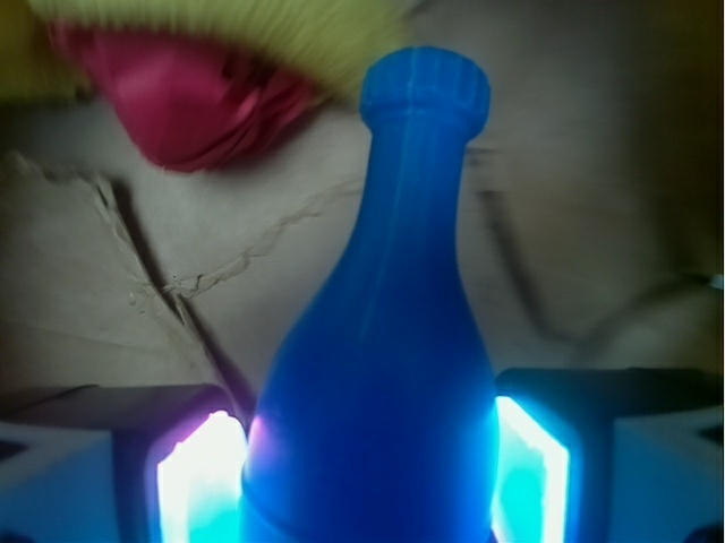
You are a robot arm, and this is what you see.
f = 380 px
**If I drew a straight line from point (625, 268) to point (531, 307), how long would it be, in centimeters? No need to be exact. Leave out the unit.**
3

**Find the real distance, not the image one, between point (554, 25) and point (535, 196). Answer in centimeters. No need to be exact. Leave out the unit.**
6

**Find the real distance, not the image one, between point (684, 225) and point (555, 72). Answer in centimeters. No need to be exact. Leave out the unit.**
7

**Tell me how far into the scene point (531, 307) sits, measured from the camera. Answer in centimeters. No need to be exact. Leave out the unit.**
13

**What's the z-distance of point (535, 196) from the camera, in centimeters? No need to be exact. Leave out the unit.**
12

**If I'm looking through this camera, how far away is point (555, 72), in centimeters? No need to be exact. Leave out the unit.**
12

